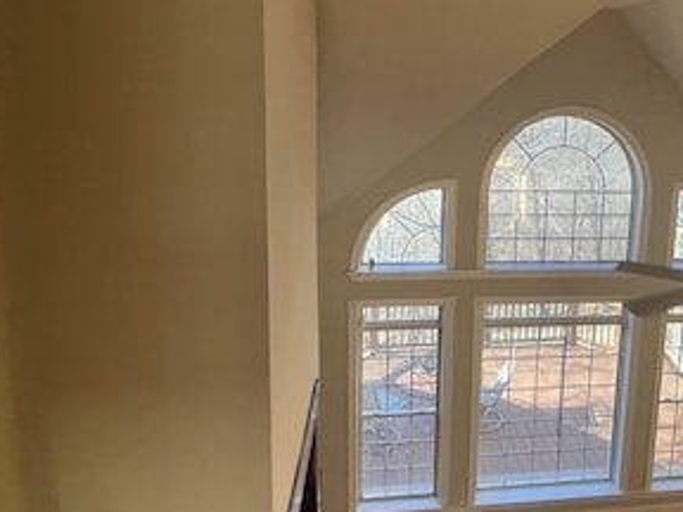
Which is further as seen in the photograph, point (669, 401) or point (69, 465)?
point (669, 401)

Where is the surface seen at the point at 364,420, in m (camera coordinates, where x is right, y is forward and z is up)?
(0.26, 6.04, -1.42)

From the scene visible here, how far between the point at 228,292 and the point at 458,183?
3886 mm

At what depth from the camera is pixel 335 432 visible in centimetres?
586

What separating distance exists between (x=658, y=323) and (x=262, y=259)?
4.99 meters

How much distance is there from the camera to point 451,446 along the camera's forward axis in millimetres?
5956

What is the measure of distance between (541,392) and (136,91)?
527 centimetres

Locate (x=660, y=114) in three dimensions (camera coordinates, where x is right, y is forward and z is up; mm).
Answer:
(2755, 5164, 1214)

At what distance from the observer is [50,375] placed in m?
1.85

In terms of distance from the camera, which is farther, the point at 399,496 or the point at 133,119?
the point at 399,496

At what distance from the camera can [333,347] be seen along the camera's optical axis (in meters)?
5.67

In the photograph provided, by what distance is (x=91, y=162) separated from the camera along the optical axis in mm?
1710

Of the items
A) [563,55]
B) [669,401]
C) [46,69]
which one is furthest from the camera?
[669,401]

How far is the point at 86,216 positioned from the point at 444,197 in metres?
4.07

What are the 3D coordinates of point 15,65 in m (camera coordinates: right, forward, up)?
(-0.72, 1.65, 0.45)

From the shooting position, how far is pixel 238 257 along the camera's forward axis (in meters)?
1.77

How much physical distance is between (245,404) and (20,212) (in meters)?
0.72

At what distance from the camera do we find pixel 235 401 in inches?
73.9

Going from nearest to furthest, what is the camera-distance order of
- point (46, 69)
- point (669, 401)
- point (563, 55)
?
point (46, 69) < point (563, 55) < point (669, 401)

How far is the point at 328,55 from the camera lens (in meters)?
3.57

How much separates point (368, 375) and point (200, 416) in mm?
4156

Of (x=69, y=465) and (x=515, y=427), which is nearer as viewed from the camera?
(x=69, y=465)

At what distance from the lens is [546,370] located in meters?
6.00
